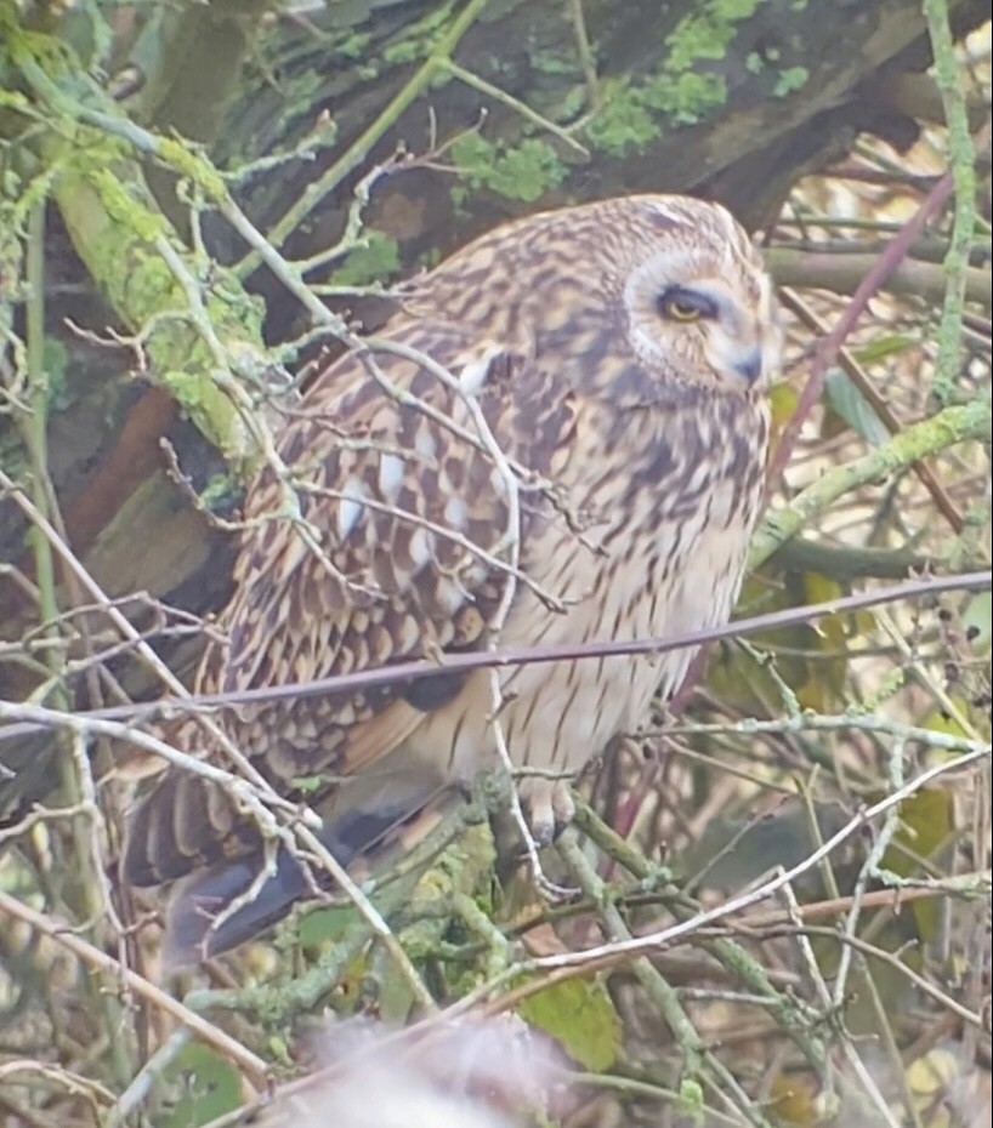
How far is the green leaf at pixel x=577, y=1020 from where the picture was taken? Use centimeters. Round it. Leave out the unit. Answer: 119
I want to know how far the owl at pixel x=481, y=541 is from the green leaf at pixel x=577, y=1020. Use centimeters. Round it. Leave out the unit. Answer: 17
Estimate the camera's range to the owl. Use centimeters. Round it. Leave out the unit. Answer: 119
